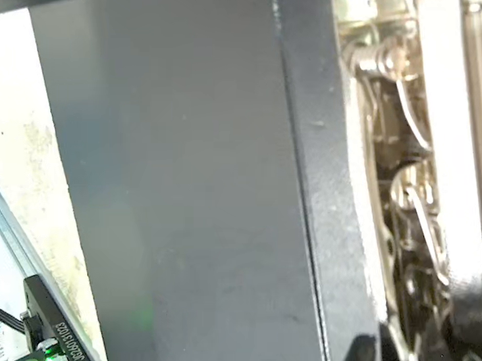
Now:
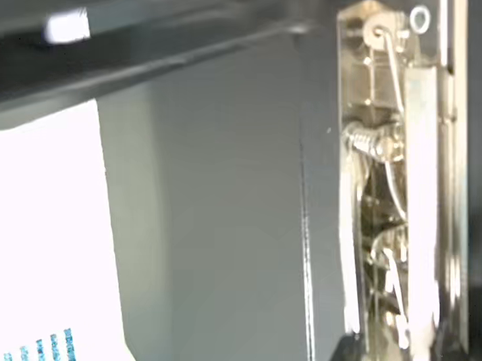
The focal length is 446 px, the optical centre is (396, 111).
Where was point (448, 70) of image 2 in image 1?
moved
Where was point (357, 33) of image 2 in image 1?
moved
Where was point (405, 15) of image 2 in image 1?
moved
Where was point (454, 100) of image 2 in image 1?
moved
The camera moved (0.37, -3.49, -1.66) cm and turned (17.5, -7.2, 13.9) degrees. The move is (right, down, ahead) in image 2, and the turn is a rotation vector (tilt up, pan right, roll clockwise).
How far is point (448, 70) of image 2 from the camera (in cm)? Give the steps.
In image 1: it moved, so can't triangulate
Depth by eye ≈ 9.4 cm
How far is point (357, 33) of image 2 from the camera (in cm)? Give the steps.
In image 1: it moved, so can't triangulate
Depth by eye ≈ 11.1 cm
